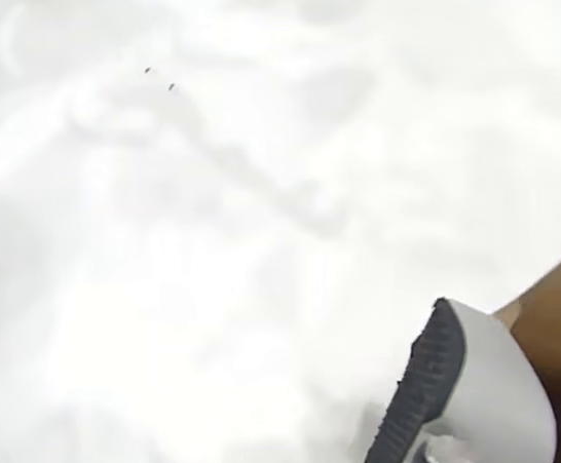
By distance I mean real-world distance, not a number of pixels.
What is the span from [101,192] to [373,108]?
17.3 centimetres

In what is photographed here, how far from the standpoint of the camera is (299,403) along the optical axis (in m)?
0.25

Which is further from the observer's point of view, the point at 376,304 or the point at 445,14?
the point at 445,14

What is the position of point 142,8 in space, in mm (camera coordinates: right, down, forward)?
(-98, -155, 355)

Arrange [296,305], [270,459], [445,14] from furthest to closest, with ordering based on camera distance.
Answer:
[445,14], [296,305], [270,459]

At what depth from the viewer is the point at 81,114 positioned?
1.095ft

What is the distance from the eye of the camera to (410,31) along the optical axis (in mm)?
317

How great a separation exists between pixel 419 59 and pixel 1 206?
280 mm

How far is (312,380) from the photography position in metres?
0.25

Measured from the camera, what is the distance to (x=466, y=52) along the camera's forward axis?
30.7 centimetres

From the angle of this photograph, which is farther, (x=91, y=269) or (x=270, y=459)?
(x=91, y=269)

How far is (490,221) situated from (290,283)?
4.26 inches

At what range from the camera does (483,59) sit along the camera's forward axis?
0.30 metres

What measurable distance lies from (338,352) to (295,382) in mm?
27

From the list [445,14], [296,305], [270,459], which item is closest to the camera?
[270,459]

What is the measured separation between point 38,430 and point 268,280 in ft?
0.54

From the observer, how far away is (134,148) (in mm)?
318

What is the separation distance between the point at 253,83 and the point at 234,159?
0.168 ft

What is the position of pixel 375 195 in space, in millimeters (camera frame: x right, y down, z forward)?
(49, -19, 285)

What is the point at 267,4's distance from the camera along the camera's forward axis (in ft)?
1.11

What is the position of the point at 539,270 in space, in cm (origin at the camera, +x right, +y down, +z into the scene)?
(12.8, 2.0, 26.0)

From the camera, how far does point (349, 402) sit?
9.75 inches
